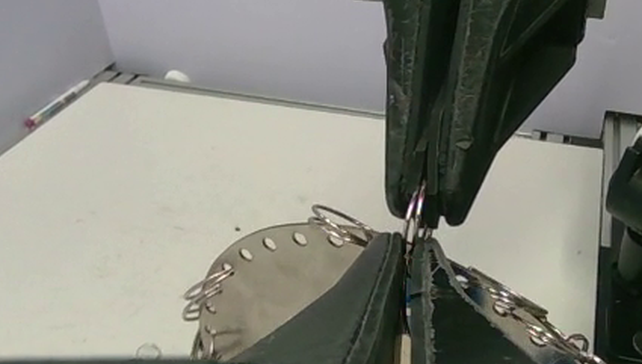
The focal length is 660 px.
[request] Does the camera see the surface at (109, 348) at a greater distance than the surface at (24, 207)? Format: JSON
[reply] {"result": false}
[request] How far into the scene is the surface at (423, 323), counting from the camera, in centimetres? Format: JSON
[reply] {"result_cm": 9}
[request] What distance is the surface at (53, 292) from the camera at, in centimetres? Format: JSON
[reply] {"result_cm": 65}
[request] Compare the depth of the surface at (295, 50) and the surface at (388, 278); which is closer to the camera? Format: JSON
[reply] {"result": "surface at (388, 278)"}
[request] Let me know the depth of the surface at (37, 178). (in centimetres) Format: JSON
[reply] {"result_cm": 80}
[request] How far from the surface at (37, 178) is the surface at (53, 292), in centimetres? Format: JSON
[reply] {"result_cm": 20}
